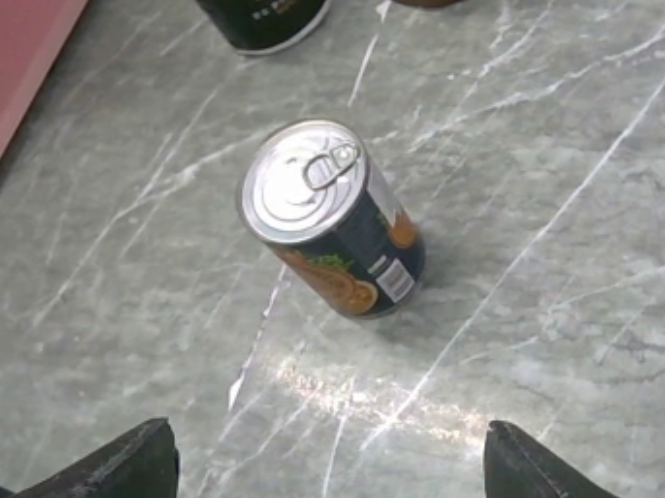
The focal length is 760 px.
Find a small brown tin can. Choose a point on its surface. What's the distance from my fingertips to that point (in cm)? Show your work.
Where the fingertips would meet: at (326, 441), depth ≈ 14.9 cm
Small brown tin can: at (315, 196), depth ≈ 38.7 cm
Forward = object depth - fingertip depth = 38.7 - 14.9 = 23.8 cm
Right of the fingertips ≈ -1.4 cm
Down from the fingertips ≈ -9.5 cm
Total distance = √(forward² + right² + down²) = √(23.8² + (-1.4)² + (-9.5)²) = 25.7 cm
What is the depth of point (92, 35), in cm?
67.4
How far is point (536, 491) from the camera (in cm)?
10.5
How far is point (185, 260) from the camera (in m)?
0.55
